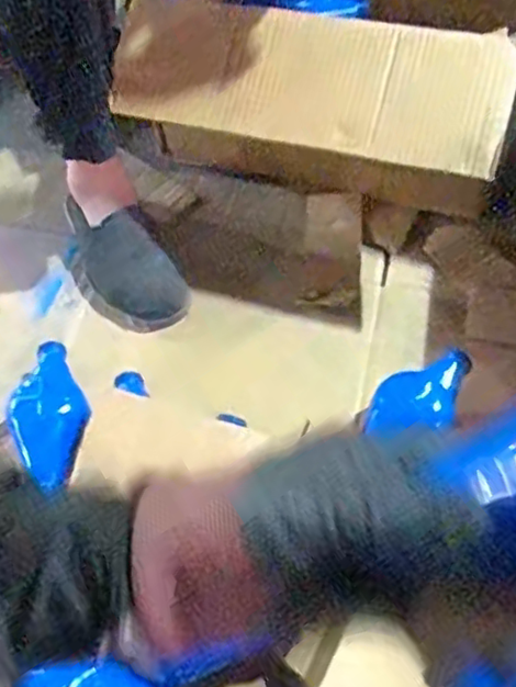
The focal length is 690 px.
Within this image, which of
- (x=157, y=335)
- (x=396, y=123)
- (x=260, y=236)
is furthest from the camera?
(x=260, y=236)

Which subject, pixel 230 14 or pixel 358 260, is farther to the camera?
pixel 358 260

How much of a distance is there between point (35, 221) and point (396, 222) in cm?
50.6

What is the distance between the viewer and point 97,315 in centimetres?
88.8

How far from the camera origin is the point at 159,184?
3.280ft

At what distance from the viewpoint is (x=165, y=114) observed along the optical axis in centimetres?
77.4

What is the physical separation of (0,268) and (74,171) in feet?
0.632

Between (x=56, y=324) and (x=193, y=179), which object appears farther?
(x=193, y=179)

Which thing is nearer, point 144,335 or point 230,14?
point 230,14

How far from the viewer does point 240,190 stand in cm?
98.8

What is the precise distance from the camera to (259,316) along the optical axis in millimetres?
874

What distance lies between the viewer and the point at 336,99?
2.462 feet

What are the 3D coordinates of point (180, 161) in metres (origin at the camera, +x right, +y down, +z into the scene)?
(-0.112, -0.263, 1.001)

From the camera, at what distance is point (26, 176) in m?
1.037

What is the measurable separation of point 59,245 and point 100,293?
10.5 cm

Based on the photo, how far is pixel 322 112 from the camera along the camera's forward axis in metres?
0.757

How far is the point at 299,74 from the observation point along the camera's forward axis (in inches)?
29.99

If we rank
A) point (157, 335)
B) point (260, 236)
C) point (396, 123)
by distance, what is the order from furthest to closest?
point (260, 236), point (157, 335), point (396, 123)

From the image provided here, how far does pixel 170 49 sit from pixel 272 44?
11.7 cm

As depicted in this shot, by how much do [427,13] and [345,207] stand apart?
0.258 metres

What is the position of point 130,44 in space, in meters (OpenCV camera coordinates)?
(-0.149, -0.349, 0.805)

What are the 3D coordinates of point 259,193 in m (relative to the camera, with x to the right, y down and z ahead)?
(0.002, -0.213, 0.983)

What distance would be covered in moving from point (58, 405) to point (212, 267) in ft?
1.043
